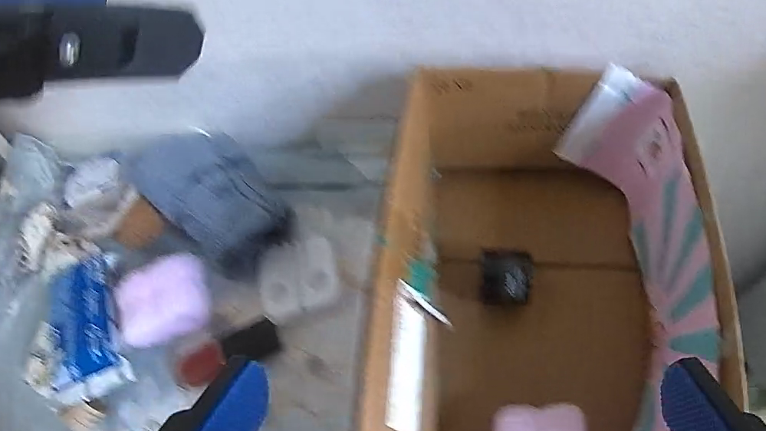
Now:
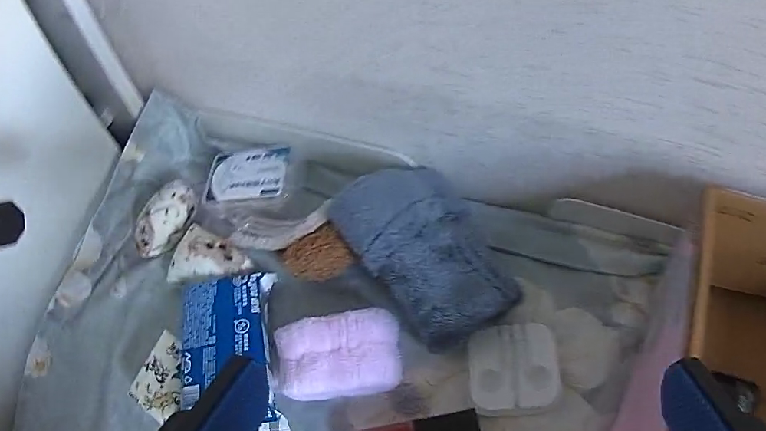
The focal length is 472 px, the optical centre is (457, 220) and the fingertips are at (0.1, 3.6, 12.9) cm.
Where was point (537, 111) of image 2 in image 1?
[270, 55]
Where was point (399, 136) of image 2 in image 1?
[189, 113]
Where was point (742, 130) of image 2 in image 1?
[434, 11]
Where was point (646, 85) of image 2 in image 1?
[336, 2]
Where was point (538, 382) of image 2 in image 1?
[319, 285]
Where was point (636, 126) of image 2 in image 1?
[345, 40]
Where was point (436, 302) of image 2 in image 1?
[217, 231]
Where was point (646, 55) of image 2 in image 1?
out of view
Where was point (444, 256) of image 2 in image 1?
[221, 193]
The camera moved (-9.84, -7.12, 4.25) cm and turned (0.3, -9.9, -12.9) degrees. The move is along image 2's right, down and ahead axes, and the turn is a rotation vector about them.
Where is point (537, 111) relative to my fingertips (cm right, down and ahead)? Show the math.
Same point in image 1: (270, 55)
Lens distortion: too large to triangulate
Estimated depth ~ 27.6 cm
Right of the camera ~ 4.9 cm
Down from the camera ~ -6.5 cm
Offset = (right, down, depth) - fingertips = (4.9, -6.5, 27.6) - (0.1, 3.6, 12.9) = (4.8, -10.1, 14.7) cm
If I closed now, would that point be between the fingertips? no
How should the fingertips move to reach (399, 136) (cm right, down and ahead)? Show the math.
Same point in image 1: (189, 113)
Lens distortion: too large to triangulate
Estimated depth ~ 33.7 cm
Right of the camera = (x - centre x) * depth / focal length = (399 - 457) * 33.7 / 472 = -4.1 cm
Down from the camera = (y - centre y) * depth / focal length = (136 - 220) * 33.7 / 472 = -6.0 cm
Offset = (right, down, depth) - fingertips = (-4.1, -6.0, 33.7) - (0.1, 3.6, 12.9) = (-4.2, -9.6, 20.8) cm
If I closed now, would that point be between the fingertips? no
